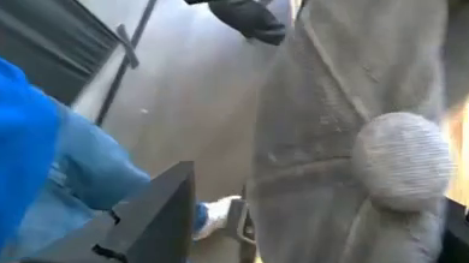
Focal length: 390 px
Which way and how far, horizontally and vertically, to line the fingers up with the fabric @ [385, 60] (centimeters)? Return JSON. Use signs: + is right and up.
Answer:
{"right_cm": 1.8, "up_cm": 3.7}
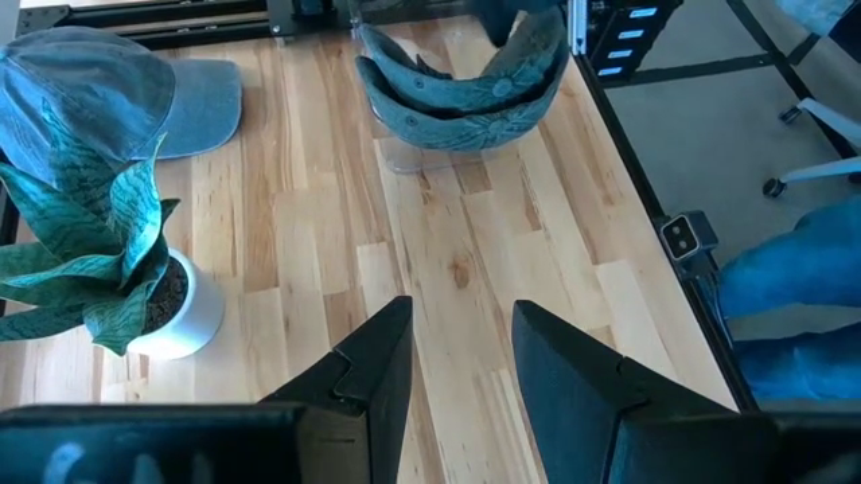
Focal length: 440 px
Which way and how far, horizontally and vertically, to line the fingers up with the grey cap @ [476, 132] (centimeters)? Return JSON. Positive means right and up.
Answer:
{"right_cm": 2.7, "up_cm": 1.8}
